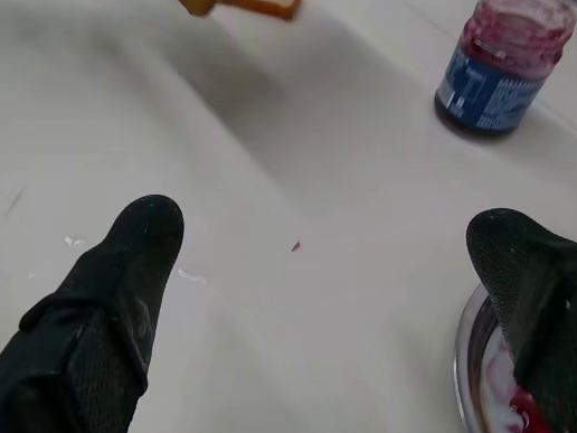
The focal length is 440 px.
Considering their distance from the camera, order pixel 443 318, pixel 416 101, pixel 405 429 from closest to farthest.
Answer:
pixel 405 429, pixel 443 318, pixel 416 101

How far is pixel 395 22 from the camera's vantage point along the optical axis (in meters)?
0.373

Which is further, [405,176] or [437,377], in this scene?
[405,176]

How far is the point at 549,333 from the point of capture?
78 mm

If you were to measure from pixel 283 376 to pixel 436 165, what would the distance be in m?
0.162

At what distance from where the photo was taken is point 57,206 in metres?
0.235

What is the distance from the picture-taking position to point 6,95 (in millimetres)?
282

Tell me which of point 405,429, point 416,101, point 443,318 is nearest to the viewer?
point 405,429

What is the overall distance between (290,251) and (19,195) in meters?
0.153

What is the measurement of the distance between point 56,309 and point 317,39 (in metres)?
0.328

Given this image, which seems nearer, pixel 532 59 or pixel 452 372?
pixel 452 372

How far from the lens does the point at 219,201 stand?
0.245 m

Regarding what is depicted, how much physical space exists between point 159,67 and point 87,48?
0.195 feet

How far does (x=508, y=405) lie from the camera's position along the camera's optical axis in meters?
0.190

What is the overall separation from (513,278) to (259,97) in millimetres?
240

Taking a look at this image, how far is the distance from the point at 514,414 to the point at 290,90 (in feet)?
0.753

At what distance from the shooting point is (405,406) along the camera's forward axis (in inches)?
7.54

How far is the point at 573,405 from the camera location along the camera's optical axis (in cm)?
7.2

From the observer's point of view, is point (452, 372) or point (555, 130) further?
point (555, 130)

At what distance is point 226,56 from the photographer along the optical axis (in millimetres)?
324

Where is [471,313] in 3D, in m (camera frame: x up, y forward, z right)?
(-0.043, 0.197, 0.081)

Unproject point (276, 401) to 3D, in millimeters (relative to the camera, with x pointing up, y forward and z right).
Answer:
(-78, 189, -5)

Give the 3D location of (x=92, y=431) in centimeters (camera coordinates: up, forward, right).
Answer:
(-3.0, 6.2, -2.8)
